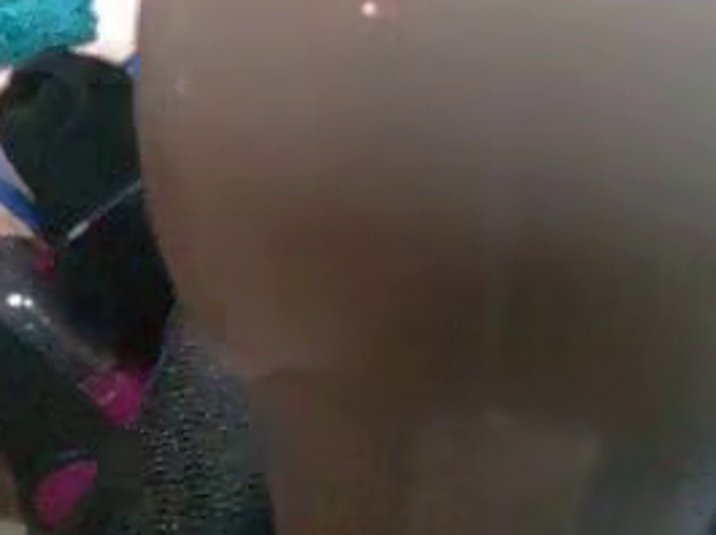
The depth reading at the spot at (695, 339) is 6.1 centimetres.
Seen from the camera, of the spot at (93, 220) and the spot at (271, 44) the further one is the spot at (93, 220).
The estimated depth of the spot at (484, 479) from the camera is 6.5 centimetres.
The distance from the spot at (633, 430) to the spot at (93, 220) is 101.9 centimetres.
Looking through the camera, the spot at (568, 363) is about 6.2 centimetres away.
